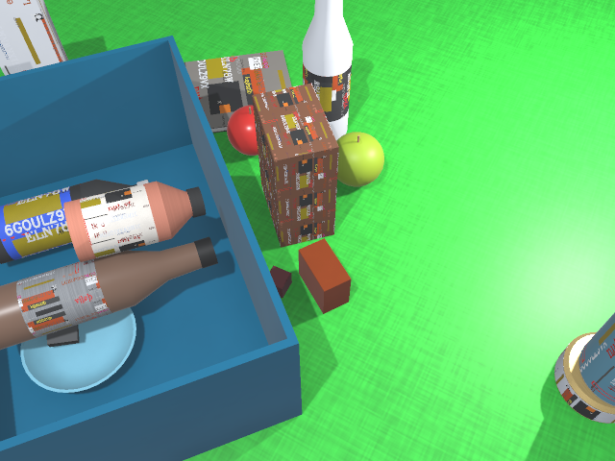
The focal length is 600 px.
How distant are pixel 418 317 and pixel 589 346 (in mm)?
172

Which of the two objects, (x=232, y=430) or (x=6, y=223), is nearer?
(x=232, y=430)

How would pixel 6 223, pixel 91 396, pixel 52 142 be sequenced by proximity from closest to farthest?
pixel 91 396 → pixel 6 223 → pixel 52 142

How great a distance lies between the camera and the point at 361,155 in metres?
0.72

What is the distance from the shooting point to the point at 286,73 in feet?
2.87

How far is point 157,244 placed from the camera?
71.4cm

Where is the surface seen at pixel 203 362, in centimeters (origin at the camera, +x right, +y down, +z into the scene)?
(-10.9, 13.8, 62.9)

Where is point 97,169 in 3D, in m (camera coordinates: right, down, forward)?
(-0.272, -0.079, 0.780)

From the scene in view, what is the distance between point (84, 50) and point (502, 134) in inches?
24.94

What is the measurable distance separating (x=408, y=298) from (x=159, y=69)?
1.272ft

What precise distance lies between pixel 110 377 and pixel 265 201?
0.28 meters

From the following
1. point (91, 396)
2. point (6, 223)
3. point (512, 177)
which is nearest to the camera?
point (91, 396)

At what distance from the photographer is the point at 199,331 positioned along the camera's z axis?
0.65 metres

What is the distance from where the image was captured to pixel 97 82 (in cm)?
67.8

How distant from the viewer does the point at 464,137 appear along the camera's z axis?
814 mm

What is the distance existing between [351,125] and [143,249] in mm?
326

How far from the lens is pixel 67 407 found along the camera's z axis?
60.3cm

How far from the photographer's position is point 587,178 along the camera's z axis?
77.2 cm

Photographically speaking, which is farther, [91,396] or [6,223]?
[6,223]

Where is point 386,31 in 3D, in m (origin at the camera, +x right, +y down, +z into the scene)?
(0.125, -0.313, 0.945)

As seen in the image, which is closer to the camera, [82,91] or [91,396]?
[91,396]

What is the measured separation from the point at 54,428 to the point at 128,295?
0.613 feet

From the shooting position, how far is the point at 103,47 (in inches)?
36.51
